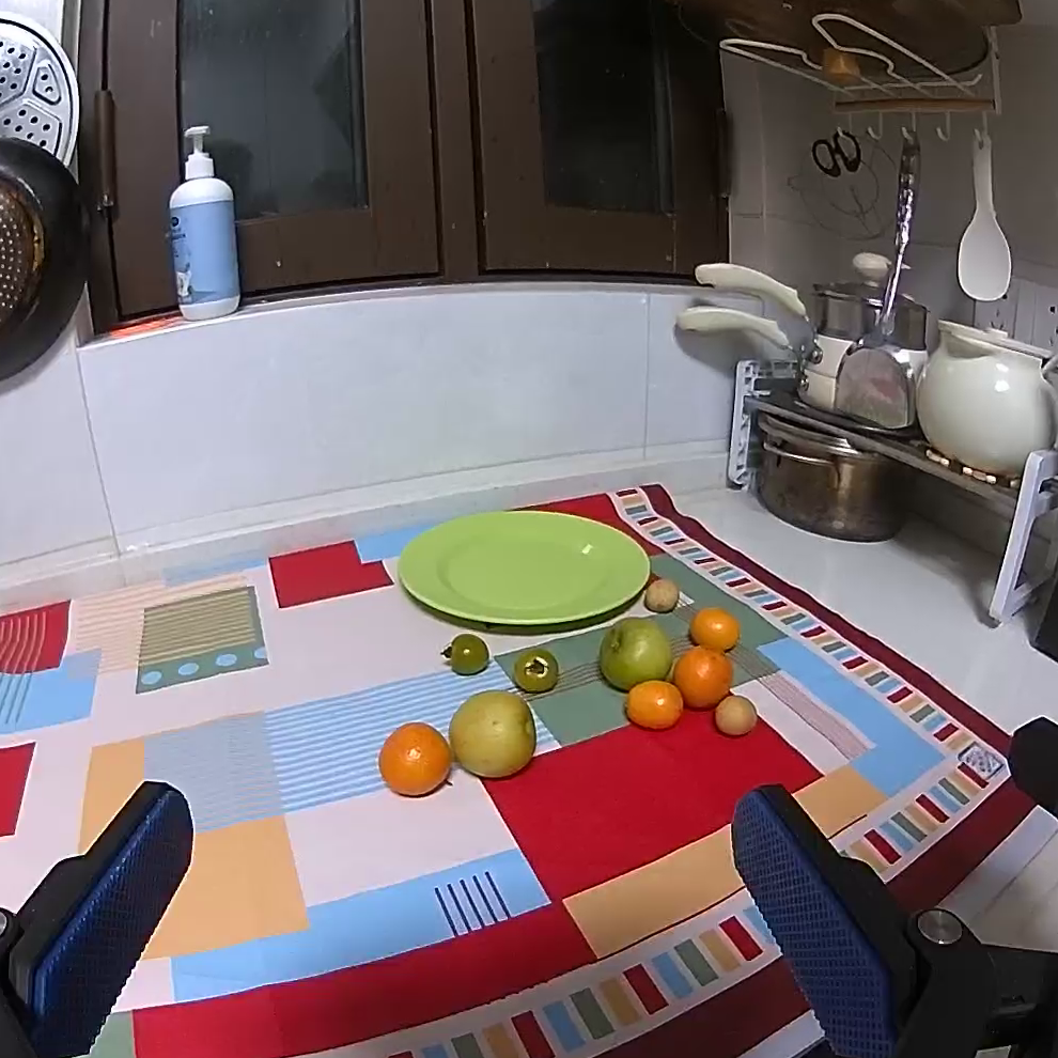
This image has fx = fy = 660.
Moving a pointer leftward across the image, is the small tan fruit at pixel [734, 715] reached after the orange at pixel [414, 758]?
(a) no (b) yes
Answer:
(a)
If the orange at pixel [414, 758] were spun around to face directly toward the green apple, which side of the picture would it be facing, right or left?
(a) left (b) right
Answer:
(b)
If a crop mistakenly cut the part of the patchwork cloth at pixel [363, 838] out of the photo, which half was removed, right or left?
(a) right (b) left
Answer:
(b)
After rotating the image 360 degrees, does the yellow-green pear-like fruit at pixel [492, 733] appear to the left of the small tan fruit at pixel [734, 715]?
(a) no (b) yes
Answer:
(b)
